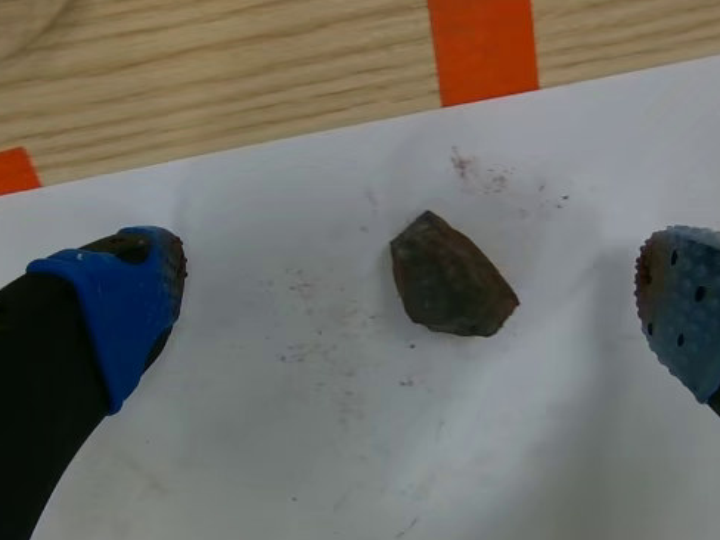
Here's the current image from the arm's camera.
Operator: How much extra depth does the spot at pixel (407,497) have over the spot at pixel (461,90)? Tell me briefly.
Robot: 2.8 cm more distance.
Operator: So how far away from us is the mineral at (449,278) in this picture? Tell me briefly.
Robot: The camera is 10.8 cm from the mineral at (449,278).
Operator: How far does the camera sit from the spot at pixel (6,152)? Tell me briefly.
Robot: I'd estimate 11.3 cm.
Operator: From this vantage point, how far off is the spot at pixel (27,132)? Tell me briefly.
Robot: Around 11.2 cm.
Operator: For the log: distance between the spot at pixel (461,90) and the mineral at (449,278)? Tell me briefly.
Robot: That's roughly 3.7 cm.
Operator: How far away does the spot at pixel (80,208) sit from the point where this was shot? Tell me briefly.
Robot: The camera is 11.7 cm from the spot at pixel (80,208).
